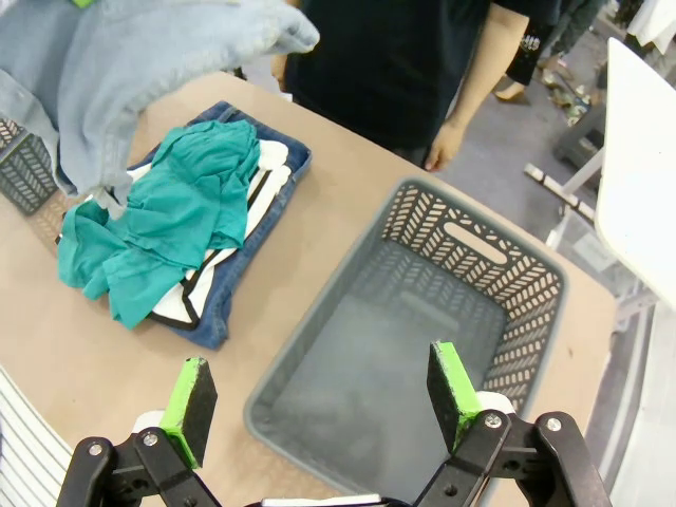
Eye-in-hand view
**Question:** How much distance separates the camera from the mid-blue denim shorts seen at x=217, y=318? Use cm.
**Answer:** 39.6 cm

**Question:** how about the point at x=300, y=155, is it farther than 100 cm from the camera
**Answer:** no

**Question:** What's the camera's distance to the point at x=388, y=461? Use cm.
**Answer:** 38.4 cm

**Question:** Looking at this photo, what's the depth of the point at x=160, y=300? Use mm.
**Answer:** 384 mm

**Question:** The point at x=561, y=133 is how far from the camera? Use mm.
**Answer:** 1981 mm

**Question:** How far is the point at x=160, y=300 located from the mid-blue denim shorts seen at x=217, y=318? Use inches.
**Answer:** 2.6 in

